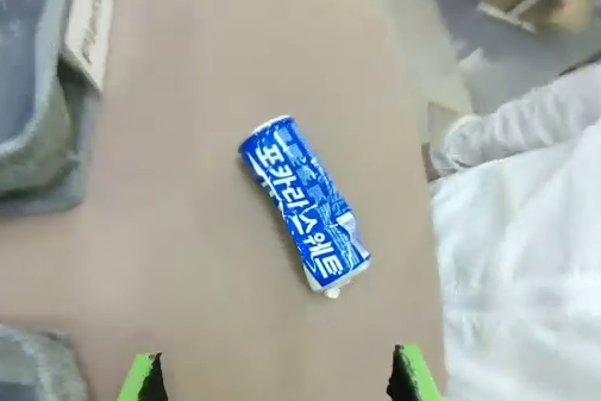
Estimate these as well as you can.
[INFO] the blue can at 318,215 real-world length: 126 millimetres
